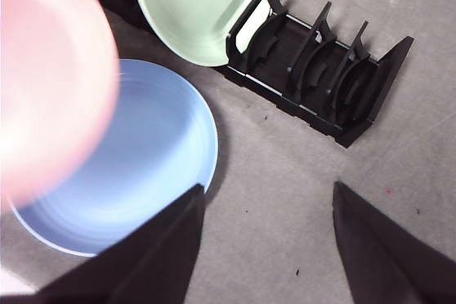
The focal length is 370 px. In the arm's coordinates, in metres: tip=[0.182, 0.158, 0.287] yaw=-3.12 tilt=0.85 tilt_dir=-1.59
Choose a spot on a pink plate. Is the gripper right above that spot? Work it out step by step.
Pink plate: pixel (59, 48)
Where the gripper would land: (250, 261)
Gap right in the picture ≈ -0.149 m
Gap up in the picture ≈ 0.130 m
Picture right, in the arm's axes = (cos(yaw), sin(yaw)) = (cos(-3.12), sin(-3.12)) = (-1.000, -0.022)
Picture up, in the arm's axes = (-sin(yaw), cos(yaw)) = (0.022, -1.000)
Move = gap right · picture right + gap up · picture up = -0.149 · (-1.000, -0.022) + 0.130 · (0.022, -1.000) = (0.152, -0.127) m
Target = tip + move = (0.182, 0.158) + (0.152, -0.127) = (0.334, 0.031) m
Distance to move = √(0.152² + (-0.127)²) = 0.198 m
Lined up (within 0.02 m)? 0.198 ≥ 0.02, so no
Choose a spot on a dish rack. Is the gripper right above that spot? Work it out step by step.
Dish rack: pixel (337, 73)
Where the gripper would land: (250, 261)
Gap right in the picture ≈ 0.080 m
Gap up in the picture ≈ 0.173 m
Picture right, in the arm's axes = (cos(yaw), sin(yaw)) = (cos(-3.12), sin(-3.12)) = (-1.000, -0.022)
Picture up, in the arm's axes = (-sin(yaw), cos(yaw)) = (0.022, -1.000)
Move = gap right · picture right + gap up · picture up = 0.080 · (-1.000, -0.022) + 0.173 · (0.022, -1.000) = (-0.076, -0.175) m
Target = tip + move = (0.182, 0.158) + (-0.076, -0.175) = (0.106, -0.017) m
Distance to move = √((-0.076)² + (-0.175)²) = 0.191 m
Lined up (within 0.02 m)? 0.191 ≥ 0.02, so no
